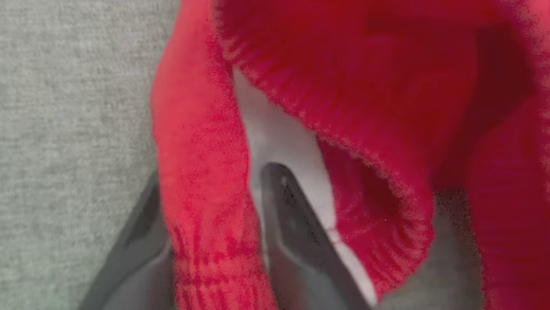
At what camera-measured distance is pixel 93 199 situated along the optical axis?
0.332ft

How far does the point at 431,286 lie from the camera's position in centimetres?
11.1

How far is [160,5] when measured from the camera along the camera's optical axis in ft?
0.445

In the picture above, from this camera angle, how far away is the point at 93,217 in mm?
99

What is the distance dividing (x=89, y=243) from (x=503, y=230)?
3.40 inches

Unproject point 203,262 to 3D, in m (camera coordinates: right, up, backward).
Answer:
(-0.013, -0.019, -0.082)

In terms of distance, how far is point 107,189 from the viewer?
103 millimetres

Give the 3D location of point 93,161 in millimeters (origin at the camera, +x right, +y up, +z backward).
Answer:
(-42, -1, -105)

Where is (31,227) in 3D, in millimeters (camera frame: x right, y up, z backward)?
(-51, -15, -95)

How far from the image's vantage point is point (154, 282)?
0.076 metres

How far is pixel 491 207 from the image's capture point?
0.334 feet

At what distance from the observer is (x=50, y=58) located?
116mm

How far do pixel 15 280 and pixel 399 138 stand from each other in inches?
3.23

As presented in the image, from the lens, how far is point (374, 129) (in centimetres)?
9.3
